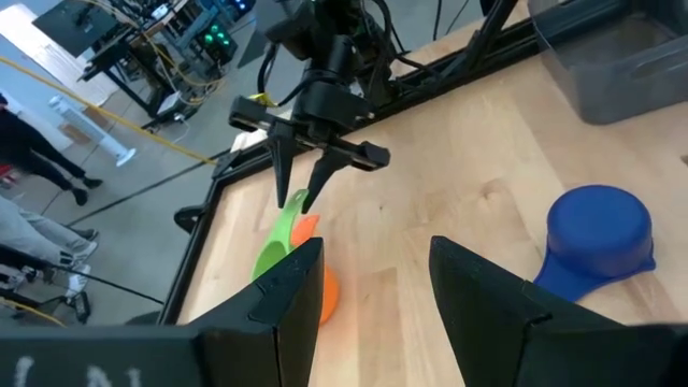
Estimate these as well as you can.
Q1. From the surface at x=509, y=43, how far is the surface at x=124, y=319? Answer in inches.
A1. 98.8 in

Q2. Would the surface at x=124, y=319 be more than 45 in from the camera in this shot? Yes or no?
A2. Yes

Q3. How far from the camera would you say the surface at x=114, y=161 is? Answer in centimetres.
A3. 447.7 cm

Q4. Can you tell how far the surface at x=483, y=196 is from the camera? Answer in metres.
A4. 0.399 m

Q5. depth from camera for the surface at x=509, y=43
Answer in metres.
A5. 0.528 m

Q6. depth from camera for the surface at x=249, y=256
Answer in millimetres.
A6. 537 mm

